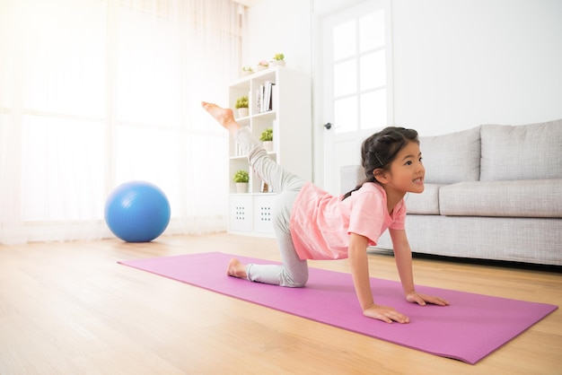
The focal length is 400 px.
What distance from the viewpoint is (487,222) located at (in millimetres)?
2133

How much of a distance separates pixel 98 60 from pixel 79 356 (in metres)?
3.62

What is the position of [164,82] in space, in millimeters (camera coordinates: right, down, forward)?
(-1260, -1133, 4316)

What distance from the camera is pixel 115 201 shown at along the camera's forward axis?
3.36 m

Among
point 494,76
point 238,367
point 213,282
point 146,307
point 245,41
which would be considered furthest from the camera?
point 245,41

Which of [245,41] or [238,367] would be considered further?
[245,41]

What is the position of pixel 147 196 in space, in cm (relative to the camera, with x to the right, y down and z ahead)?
(-115, 7, 342)

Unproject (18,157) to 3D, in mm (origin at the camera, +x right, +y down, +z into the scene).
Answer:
(-2215, -254, 3359)

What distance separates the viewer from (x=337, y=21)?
416 centimetres

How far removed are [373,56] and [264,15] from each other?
172cm

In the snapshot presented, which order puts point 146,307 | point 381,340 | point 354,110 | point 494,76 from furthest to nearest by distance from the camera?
point 354,110 > point 494,76 > point 146,307 > point 381,340

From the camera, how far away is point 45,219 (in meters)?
3.50

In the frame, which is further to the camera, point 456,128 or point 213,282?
point 456,128

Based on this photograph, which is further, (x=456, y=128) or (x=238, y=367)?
(x=456, y=128)

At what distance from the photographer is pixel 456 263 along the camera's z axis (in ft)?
7.55

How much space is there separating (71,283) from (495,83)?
3022 millimetres

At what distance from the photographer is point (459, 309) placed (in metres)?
1.28

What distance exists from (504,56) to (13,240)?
410 cm

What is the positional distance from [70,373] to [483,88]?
3.15 meters

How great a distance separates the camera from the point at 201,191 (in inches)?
177

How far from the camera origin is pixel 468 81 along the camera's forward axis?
3088mm

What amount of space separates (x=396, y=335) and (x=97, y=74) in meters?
3.81

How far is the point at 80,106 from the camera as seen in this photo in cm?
375
